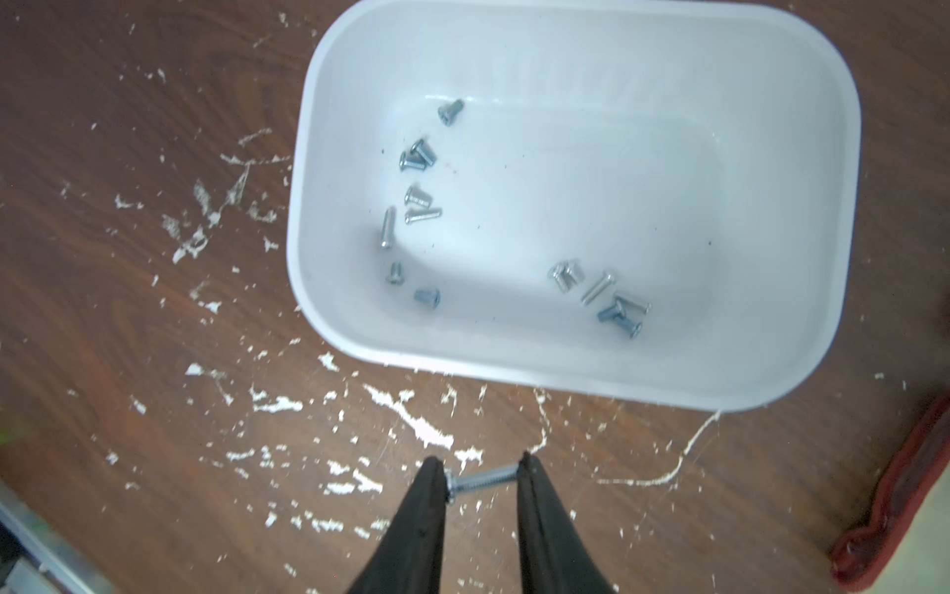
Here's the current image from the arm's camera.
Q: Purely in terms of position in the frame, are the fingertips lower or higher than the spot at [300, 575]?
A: The fingertips are higher in the frame.
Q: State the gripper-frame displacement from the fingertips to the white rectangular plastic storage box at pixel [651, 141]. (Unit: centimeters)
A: 10.4 centimeters to the right, 7.2 centimeters up and 15.8 centimeters forward to reach the white rectangular plastic storage box at pixel [651, 141].
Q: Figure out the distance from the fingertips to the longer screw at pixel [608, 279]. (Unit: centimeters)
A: 14.8 centimeters.
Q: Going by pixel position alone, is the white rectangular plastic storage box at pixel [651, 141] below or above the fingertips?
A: In the picture, the white rectangular plastic storage box at pixel [651, 141] is above the fingertips.
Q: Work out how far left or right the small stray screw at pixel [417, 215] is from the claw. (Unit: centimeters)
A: Roughly 4.1 centimeters to the left.
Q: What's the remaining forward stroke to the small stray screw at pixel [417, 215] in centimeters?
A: Close to 14.9 centimeters.
